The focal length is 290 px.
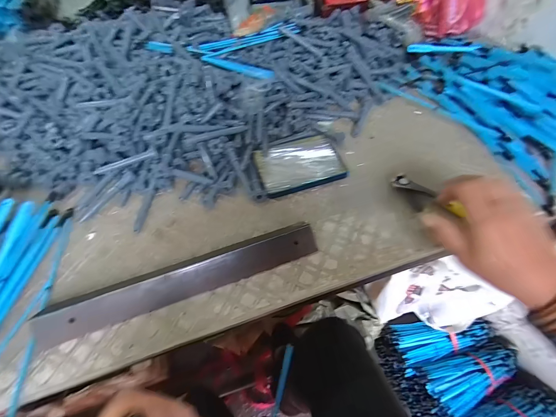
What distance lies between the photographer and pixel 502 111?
0.460 metres

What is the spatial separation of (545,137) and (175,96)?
0.567 meters

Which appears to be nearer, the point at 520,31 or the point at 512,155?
the point at 512,155

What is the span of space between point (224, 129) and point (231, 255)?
7.98 inches

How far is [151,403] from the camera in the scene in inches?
8.12

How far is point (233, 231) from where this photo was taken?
38.4cm

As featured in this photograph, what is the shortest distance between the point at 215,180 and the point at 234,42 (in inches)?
11.83

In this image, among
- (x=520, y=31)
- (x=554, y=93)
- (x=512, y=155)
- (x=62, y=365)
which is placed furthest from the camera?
(x=520, y=31)

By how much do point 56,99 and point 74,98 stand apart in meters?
0.030

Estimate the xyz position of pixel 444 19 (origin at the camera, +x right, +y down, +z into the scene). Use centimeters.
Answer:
(36.1, -41.1, 62.2)

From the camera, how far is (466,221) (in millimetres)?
276

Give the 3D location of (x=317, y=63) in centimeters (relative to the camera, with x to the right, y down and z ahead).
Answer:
(7.6, -27.6, 54.4)

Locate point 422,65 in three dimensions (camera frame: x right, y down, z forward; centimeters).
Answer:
(27.8, -27.5, 54.8)

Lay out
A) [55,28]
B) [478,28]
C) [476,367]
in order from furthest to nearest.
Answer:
[476,367] > [478,28] > [55,28]

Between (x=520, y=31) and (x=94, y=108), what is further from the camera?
(x=520, y=31)

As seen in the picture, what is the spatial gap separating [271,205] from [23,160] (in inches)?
15.56

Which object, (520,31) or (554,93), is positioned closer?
(554,93)

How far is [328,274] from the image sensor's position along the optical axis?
342 mm

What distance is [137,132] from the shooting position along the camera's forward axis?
0.446 meters

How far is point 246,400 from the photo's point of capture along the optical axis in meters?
0.911

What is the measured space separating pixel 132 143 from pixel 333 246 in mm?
336

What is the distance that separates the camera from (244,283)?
334 millimetres

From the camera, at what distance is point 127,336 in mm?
304
